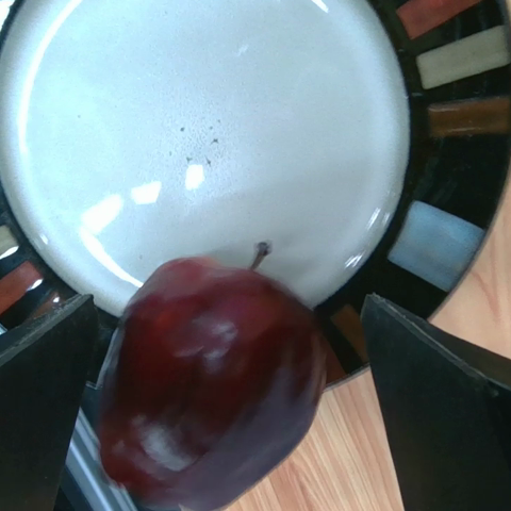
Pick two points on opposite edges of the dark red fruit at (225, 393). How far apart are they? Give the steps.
Real size ≈ 7.1 cm
Opposite edges: (108, 364), (313, 416)
Apparent size = √((313 − 108)² + (416 − 364)²) = 211 px
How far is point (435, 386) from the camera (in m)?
0.096
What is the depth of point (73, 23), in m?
0.164
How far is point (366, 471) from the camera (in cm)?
24.6
